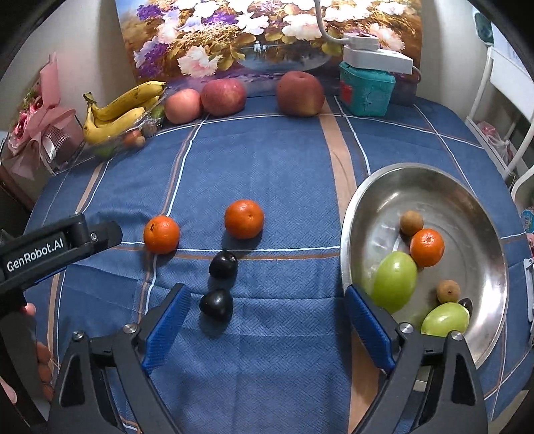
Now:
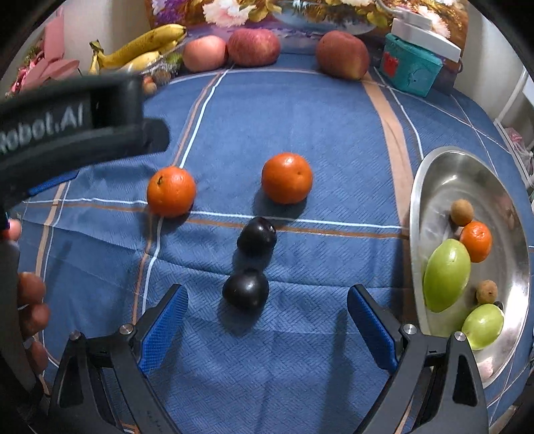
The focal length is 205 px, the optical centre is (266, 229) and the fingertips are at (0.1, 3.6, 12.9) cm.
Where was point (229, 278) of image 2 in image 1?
[203, 296]
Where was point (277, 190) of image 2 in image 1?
[235, 230]
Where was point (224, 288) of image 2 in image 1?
[200, 303]
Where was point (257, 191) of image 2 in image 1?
[224, 230]
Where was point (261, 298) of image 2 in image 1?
[226, 309]
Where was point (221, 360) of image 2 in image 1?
[203, 358]
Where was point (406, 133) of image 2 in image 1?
[355, 160]
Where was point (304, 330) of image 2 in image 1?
[263, 333]
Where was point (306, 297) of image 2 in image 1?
[262, 308]
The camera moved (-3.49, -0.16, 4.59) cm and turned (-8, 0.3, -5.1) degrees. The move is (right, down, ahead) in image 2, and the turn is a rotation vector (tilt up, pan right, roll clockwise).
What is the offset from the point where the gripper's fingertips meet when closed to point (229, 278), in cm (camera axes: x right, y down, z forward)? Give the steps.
Same point in image 1: (203, 296)
Lens distortion: too large to triangulate
Estimated depth ≈ 12.0 cm
Right of the camera = (x - centre x) · depth / focal length = (229 - 266) · 12.0 / 205 = -2.2 cm
Down from the camera = (y - centre y) · depth / focal length = (278 - 229) · 12.0 / 205 = 2.9 cm
Offset = (right, down, depth) - fingertips = (-2.2, 2.9, 12.0) - (0.1, 3.6, 12.9) = (-2.3, -0.7, -0.9) cm
Would the fingertips close on that exact spot? maybe
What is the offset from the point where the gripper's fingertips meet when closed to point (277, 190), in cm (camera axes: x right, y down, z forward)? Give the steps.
Same point in image 1: (235, 230)
Lens distortion: small
With the camera's turn undone = (235, 230) rotated by (8, -0.3, 5.1) degrees = (235, 198)
Shift in x = 235 - 277 = -42 px
Pixels from centre = 235 - 266 = -31 px
Depth = (focal length · move right - pixels from centre · move ahead) / shift = (205 · (-3.49) - (-31) · 4.59) / (-42) = (-715.45 - (-142.29)) / (-42) = -573.16 / (-42) = 13.6 cm
Right of the camera = (x - centre x) · depth / focal length = (277 - 266) · 13.6 / 205 = 0.7 cm
Down from the camera = (y - centre y) · depth / focal length = (190 - 229) · 13.6 / 205 = -2.6 cm
Offset = (right, down, depth) - fingertips = (0.7, -2.6, 13.6) - (0.1, 3.6, 12.9) = (0.6, -6.2, 0.7) cm
Would the fingertips close on that exact spot? no
